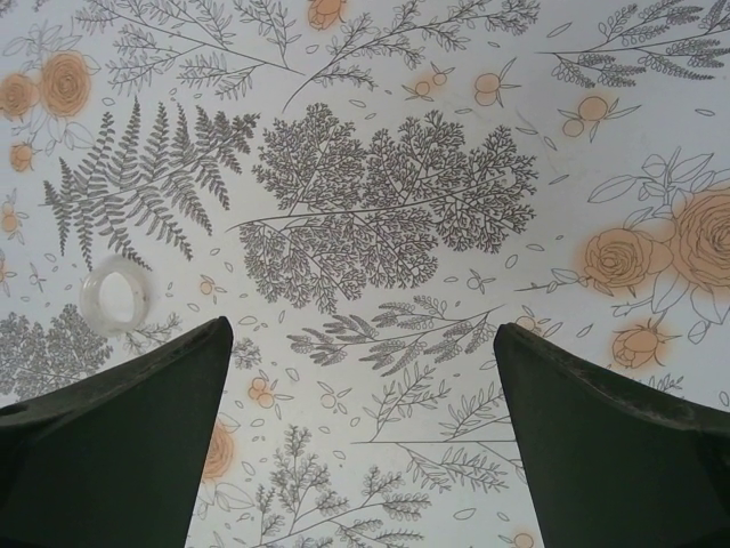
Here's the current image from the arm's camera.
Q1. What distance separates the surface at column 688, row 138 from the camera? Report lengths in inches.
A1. About 7.4in from the camera.

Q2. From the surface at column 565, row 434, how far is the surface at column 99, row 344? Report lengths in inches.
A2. Roughly 11.0in.

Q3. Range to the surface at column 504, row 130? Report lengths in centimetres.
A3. Somewhere near 20.8cm.

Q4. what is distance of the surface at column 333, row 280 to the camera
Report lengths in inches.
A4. Estimated at 9.2in.

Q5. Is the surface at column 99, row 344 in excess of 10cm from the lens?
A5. Yes.

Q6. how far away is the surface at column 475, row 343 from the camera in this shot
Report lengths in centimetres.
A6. It's roughly 21.6cm from the lens.

